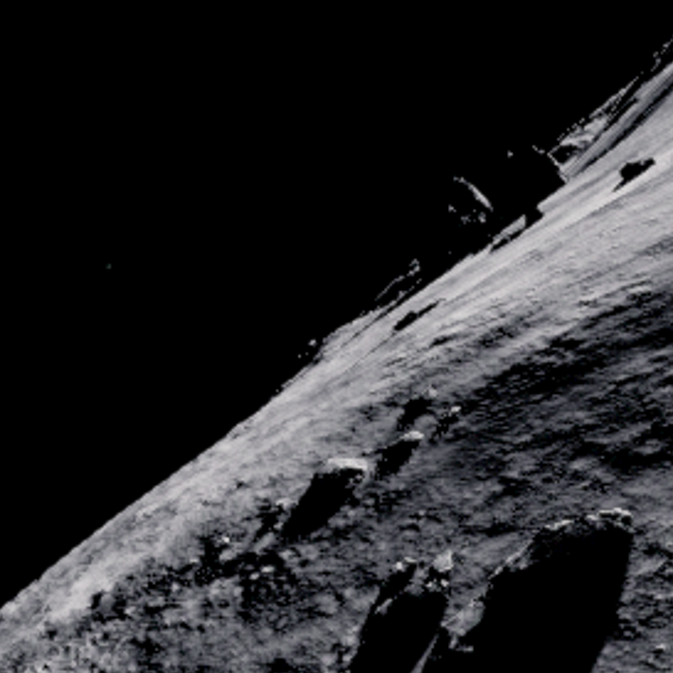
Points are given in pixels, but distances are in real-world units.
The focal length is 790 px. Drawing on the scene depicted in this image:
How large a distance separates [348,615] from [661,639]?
582 centimetres

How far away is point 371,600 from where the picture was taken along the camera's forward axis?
40.2 ft

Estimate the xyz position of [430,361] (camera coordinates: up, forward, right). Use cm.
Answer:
(-80, 2175, 268)

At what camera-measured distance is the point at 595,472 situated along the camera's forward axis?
11.3 metres

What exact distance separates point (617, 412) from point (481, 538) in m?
3.07

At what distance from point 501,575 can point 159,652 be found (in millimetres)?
8691

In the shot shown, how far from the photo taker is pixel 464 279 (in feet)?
151

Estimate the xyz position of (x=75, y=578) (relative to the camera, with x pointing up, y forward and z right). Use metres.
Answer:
(-8.87, 28.66, -9.27)

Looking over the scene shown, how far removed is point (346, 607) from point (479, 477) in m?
3.27

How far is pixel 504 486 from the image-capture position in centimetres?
1275

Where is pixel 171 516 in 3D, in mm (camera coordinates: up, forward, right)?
(-6183, 26583, -5414)

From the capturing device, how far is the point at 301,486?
63.7 feet

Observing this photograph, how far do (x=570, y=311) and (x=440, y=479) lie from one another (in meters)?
5.81

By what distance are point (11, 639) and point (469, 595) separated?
20586 millimetres

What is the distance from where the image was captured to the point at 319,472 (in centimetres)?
1848

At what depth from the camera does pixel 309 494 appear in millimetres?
18569

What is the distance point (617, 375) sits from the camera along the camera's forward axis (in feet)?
44.4

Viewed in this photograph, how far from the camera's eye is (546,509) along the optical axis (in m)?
11.3
